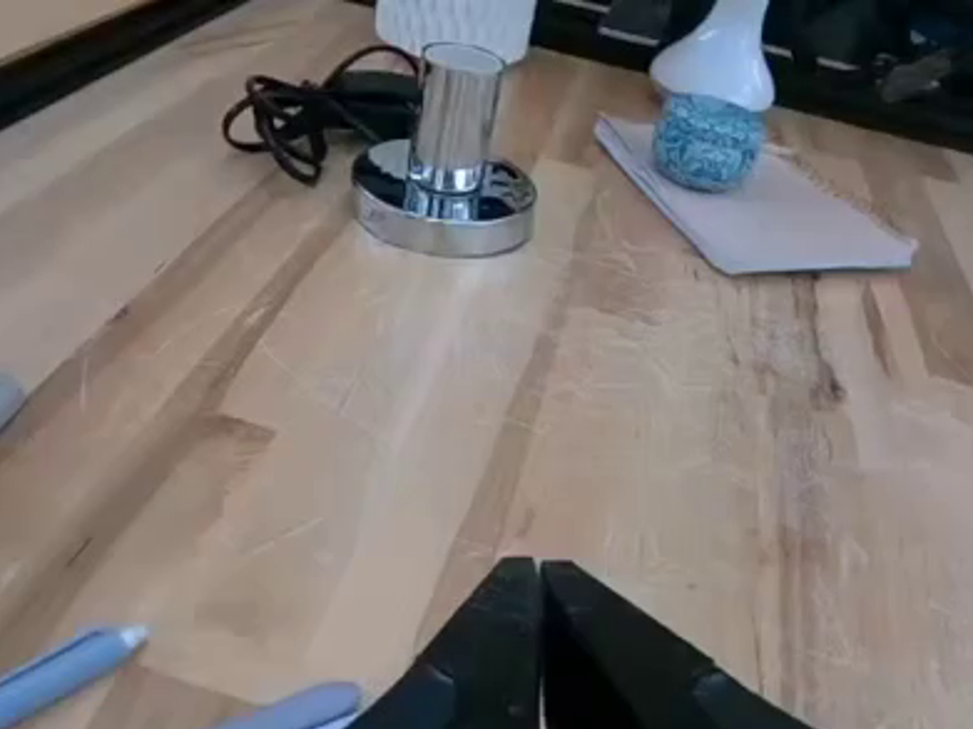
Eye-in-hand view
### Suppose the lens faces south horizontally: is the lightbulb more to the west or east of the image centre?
West.

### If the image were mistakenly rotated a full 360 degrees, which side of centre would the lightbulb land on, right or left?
Right.

